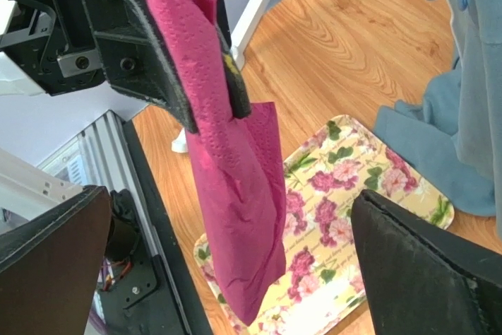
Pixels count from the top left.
how far forward must the claw go to be level with the grey-blue cloth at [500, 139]
Answer: 10.5cm
